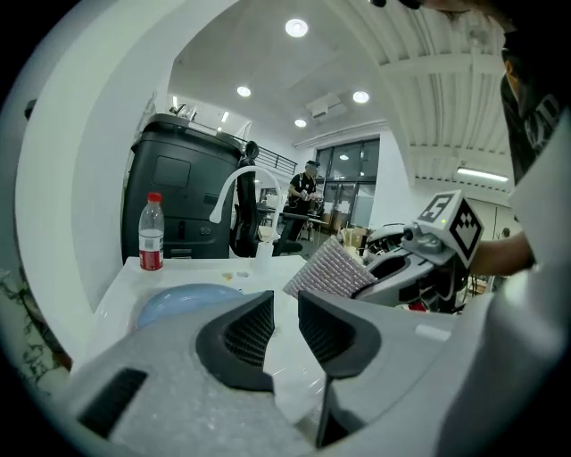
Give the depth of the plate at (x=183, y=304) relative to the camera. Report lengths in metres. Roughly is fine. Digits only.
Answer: 0.25
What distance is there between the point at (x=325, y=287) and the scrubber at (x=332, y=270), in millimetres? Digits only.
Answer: 22
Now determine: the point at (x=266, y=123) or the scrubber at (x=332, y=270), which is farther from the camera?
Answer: point at (x=266, y=123)
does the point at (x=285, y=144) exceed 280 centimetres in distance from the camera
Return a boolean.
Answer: True
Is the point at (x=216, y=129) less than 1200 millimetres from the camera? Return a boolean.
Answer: True
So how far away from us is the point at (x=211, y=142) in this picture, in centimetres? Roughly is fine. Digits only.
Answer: 53
